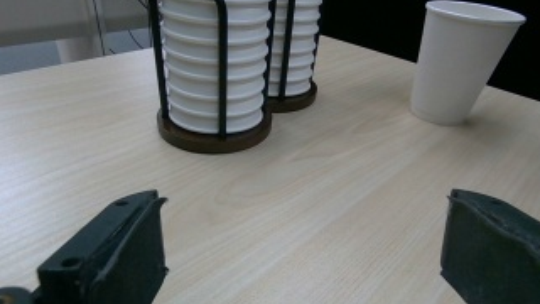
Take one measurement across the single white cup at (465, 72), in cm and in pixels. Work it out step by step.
Real span ≈ 12.9 cm
Opposite edges: (456, 124), (477, 4)
Span in the image = √((477 - 456)² + (124 - 4)²) = 122 px
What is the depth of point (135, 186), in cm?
26.6
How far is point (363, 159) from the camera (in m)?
0.322
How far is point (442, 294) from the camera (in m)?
0.210
